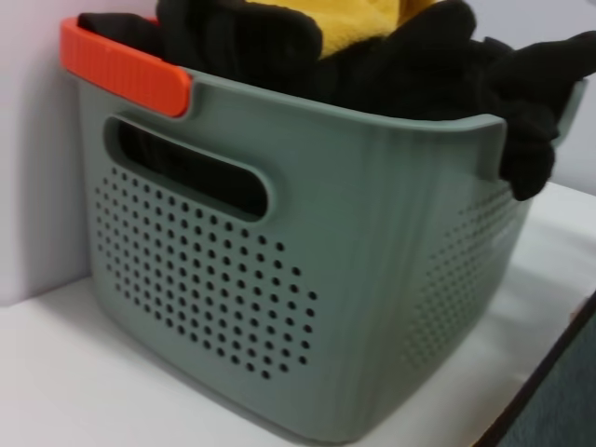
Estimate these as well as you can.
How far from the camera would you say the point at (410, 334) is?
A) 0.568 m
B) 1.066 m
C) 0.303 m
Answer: C)
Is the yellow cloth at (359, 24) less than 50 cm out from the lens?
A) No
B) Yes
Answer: B)
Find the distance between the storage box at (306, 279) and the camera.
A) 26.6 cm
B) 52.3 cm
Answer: A)
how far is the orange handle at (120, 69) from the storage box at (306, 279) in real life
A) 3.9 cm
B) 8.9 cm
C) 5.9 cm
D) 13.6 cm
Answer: D)
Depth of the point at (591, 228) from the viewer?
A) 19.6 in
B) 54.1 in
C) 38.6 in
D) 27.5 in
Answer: D)
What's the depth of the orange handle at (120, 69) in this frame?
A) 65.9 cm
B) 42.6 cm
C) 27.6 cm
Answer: C)
